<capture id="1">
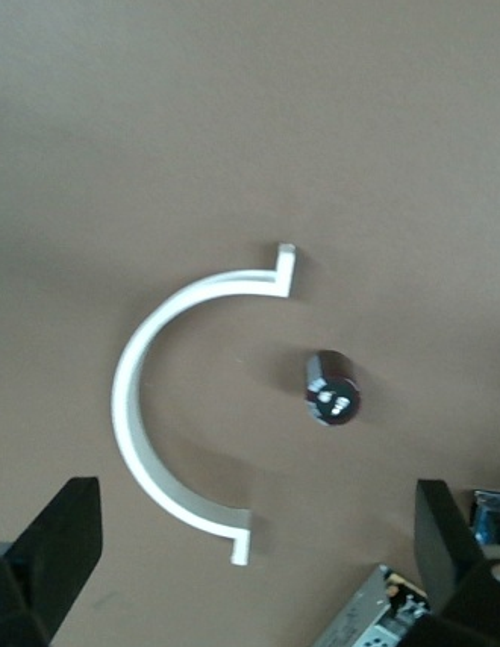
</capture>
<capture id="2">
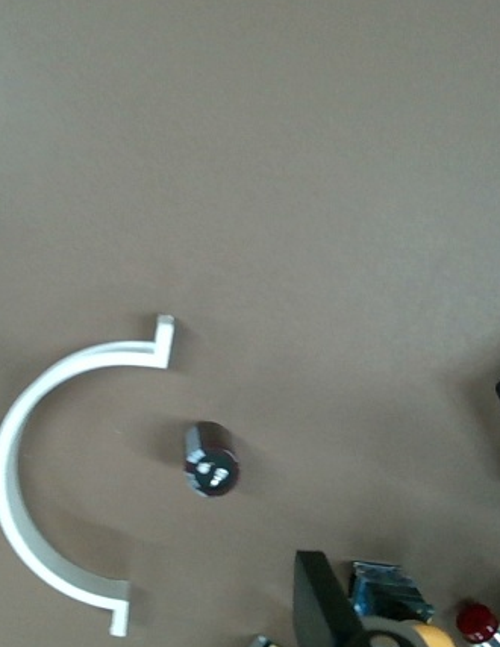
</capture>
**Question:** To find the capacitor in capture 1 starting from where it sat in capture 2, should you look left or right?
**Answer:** right

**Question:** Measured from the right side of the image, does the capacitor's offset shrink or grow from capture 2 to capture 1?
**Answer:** shrink

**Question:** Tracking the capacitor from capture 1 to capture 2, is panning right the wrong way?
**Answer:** yes

